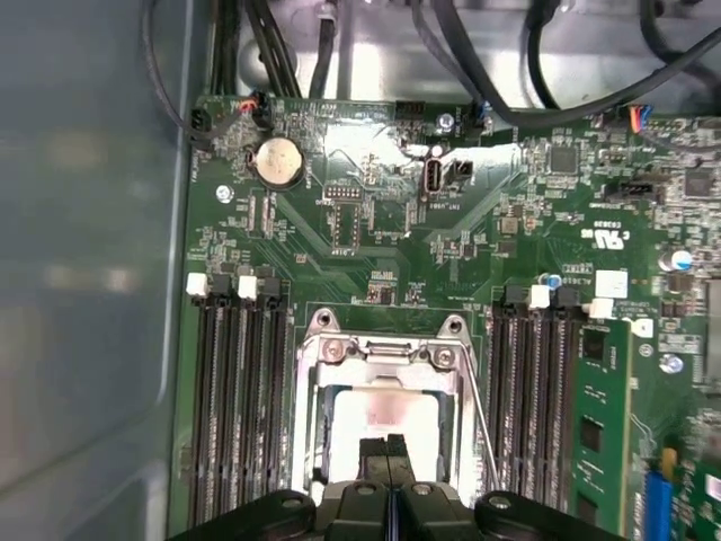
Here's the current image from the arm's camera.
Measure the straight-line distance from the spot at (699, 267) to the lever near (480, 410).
~11.2 cm

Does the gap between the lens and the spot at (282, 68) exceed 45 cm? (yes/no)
no

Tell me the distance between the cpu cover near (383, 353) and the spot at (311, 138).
About 9.7 cm.

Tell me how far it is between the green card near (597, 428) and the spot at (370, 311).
Roughly 9.8 cm in a straight line.

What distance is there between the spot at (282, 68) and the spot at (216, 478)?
My estimate is 18.5 cm.

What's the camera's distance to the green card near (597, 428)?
Its depth is about 16.7 cm.

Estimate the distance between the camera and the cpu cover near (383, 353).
Around 18.5 cm.

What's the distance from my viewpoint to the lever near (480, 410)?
The lever near (480, 410) sits about 18.7 cm away.

